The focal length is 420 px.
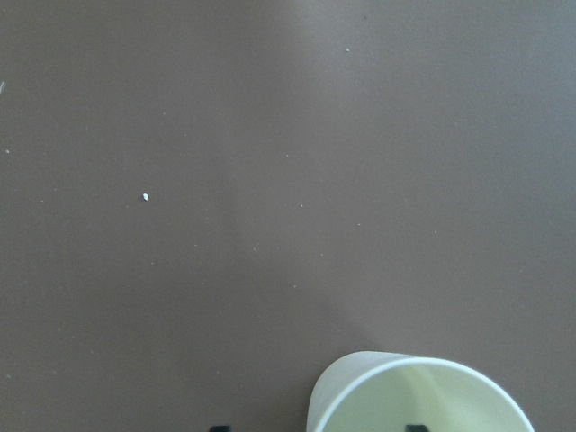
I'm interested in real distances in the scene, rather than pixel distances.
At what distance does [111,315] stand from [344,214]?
12.9 centimetres

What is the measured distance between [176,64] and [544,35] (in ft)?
0.71

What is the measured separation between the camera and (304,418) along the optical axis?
20.6 centimetres

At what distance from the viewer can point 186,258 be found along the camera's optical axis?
21.6 centimetres

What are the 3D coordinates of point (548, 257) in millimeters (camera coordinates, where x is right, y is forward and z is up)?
(140, 225, -21)

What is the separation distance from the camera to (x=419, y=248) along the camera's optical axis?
0.729ft

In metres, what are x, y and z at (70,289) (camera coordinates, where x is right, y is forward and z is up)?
(-0.110, 0.210, -0.036)

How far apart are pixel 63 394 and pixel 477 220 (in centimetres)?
22.9

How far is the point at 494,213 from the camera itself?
0.23 m

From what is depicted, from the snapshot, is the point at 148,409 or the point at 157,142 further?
the point at 157,142

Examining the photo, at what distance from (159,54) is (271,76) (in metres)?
0.06

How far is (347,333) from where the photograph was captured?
0.700 feet

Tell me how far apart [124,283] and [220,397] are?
0.242ft

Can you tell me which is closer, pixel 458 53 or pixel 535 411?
pixel 535 411

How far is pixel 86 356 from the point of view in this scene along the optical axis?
205mm

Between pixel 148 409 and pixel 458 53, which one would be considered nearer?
pixel 148 409

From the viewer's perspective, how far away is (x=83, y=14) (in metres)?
0.23

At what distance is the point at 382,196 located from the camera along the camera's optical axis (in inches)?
8.90

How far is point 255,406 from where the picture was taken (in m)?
0.20

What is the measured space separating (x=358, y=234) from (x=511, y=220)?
0.278 feet

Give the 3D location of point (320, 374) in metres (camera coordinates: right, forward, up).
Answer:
(0.016, 0.209, -0.078)
